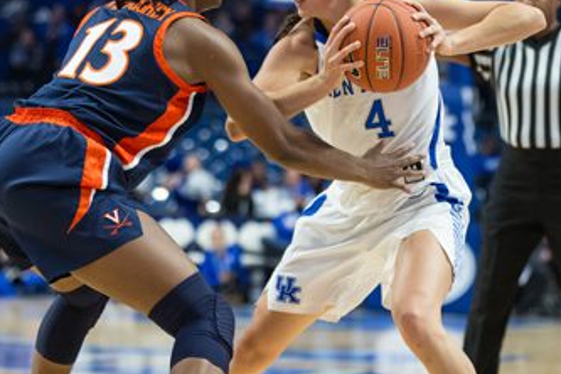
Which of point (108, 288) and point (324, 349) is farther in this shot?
point (324, 349)

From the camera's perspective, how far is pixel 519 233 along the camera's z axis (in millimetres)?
7628

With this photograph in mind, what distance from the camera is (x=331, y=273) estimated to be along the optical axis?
19.0ft

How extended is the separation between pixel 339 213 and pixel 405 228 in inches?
11.2

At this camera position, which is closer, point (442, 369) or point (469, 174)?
point (442, 369)

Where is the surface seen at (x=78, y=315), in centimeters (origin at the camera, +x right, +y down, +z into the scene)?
(-72, 46, 573)

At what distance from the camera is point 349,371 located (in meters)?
10.9

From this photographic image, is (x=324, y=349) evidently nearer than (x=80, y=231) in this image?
No

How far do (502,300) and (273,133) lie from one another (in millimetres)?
2829

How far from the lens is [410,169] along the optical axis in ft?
18.5

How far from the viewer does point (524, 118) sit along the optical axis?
24.9 feet

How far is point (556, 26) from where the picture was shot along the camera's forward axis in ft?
25.4

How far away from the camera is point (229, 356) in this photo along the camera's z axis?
16.9ft

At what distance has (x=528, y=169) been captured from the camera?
7.59 metres

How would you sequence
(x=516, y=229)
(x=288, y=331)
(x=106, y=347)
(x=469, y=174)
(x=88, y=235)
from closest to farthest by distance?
1. (x=88, y=235)
2. (x=288, y=331)
3. (x=516, y=229)
4. (x=106, y=347)
5. (x=469, y=174)

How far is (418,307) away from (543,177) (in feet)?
7.89

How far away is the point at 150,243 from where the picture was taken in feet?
16.5

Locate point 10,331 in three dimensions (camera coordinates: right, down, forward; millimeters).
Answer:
(-2283, 1220, 13659)

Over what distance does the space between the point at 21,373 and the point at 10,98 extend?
598 inches

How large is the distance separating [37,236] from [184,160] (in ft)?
49.4

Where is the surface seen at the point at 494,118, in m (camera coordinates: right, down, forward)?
(2.68, -0.86, 20.18)

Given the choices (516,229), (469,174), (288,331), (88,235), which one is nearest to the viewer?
(88,235)

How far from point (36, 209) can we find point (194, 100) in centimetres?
63
